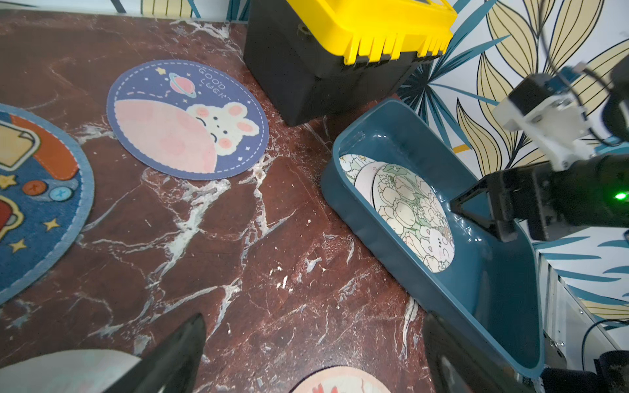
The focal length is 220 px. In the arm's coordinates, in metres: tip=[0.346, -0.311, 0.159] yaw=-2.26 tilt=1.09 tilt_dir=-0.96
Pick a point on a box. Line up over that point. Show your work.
Box: at (374, 238)
Where the gripper would land: (244, 331)
Error right in the image: about 0.134 m
Error up in the image: about 0.092 m
Image right, in the arm's axes = (cos(yaw), sin(yaw)) = (cos(-2.26), sin(-2.26)) = (-0.636, -0.772)
Image up, in the arm's axes = (-sin(yaw), cos(yaw)) = (0.772, -0.636)
Move = error right * image right + error up * image up = 0.134 * (-0.636, -0.772) + 0.092 * (0.772, -0.636) = (-0.014, -0.162) m
New position = tip + move = (0.346, -0.311) + (-0.014, -0.162) = (0.332, -0.473) m
Length of the move = sqrt((-0.014)^2 + (-0.162)^2) = 0.163 m
Lined up to begin with (within 0.02 m)? 0.163 >= 0.02, so no
